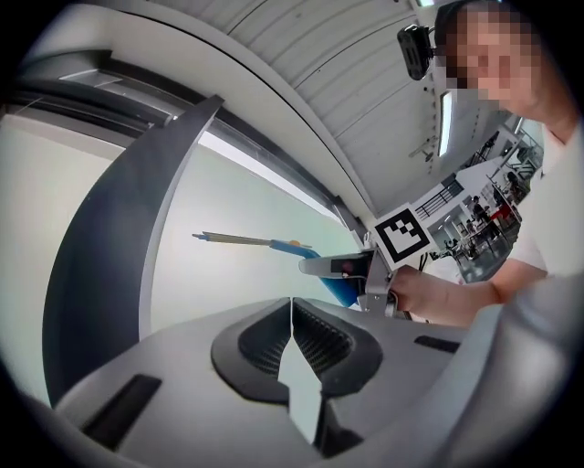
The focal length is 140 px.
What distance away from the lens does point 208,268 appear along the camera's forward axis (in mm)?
249

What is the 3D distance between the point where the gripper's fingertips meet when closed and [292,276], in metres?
0.316

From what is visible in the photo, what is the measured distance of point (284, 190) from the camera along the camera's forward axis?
76.0 cm

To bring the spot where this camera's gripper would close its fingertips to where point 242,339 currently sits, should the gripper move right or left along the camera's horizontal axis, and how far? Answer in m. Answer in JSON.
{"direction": "left", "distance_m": 0.032}

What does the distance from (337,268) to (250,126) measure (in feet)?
3.706

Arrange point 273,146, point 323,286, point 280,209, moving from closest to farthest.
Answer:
point 323,286, point 280,209, point 273,146

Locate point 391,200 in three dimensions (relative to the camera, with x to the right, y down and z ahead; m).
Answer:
(2.457, -0.761, 2.833)

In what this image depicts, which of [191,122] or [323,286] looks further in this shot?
[323,286]

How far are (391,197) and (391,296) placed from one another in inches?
139.52

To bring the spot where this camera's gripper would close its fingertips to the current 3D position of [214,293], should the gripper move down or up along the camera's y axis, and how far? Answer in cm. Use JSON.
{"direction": "down", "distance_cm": 6.3}

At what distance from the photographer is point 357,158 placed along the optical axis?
167.0 centimetres

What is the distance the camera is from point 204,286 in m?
0.224

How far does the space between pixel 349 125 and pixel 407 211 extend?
5.574ft

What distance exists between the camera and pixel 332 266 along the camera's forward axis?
0.191 m

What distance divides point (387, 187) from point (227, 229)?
3.086 metres

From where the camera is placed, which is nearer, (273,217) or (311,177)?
(273,217)

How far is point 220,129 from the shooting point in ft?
2.428

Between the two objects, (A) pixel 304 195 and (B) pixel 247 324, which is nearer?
(B) pixel 247 324

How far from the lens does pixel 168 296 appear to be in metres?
0.168

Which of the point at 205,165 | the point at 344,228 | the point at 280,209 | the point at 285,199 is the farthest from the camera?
the point at 344,228

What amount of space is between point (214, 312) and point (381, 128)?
2245mm

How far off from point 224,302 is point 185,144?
0.328 metres

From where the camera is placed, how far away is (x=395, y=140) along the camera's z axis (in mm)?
1476

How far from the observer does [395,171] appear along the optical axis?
2.021 meters

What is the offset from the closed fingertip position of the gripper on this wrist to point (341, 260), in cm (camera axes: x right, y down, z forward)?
(6.5, -1.5, 7.4)

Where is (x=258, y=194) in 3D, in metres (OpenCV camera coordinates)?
(-0.126, -0.155, 0.545)

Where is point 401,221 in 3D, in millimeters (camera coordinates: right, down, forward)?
(137, -13, 142)
